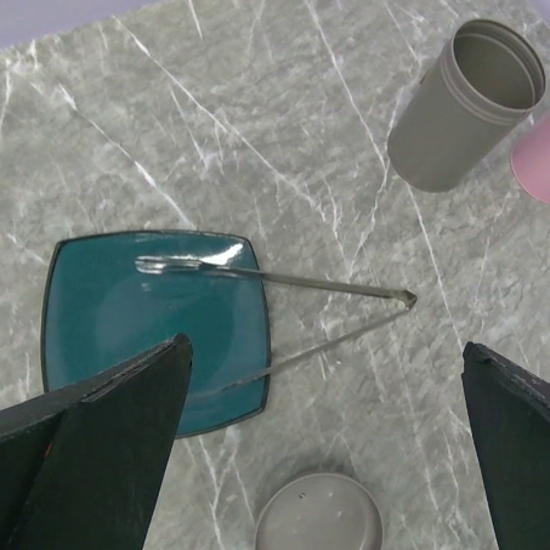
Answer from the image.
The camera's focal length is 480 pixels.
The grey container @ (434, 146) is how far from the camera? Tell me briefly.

Estimated at 49.8 cm.

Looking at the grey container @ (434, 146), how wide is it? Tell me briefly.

Approximately 9.7 cm.

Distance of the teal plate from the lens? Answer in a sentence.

I'd say 41.2 cm.

